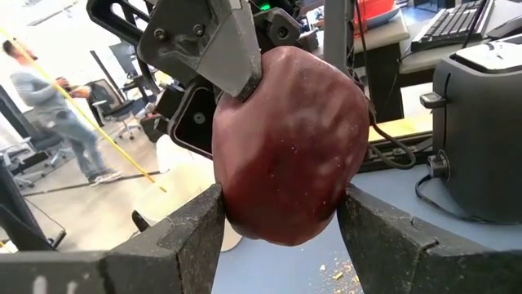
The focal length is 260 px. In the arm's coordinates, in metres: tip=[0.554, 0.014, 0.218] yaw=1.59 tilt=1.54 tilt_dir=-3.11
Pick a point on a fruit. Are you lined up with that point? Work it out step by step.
Fruit: pixel (289, 155)
Spot straight below the gripper: (287, 195)
Offset right in the picture: about 0.007 m
Offset up in the picture: about -0.009 m, after correcting for the viewing angle (in raw pixels, the point is above the landing spot)
Picture right, in the arm's axes = (cos(yaw), sin(yaw)) = (cos(1.59), sin(1.59)) = (-0.019, 1.000)
Picture up, in the arm's axes = (-sin(yaw), cos(yaw)) = (-1.000, -0.019)
Move = offset right * picture right + offset up * picture up = 0.007 * (-0.019, 1.000) + (-0.009) * (-1.000, -0.019) = (0.009, 0.007) m
Target = tip + move = (0.554, 0.014) + (0.009, 0.007) = (0.563, 0.021) m
Length of the move = sqrt(0.009^2 + 0.007^2) = 0.011 m
Lined up (within 0.02 m)? 0.011 < 0.02, so yes
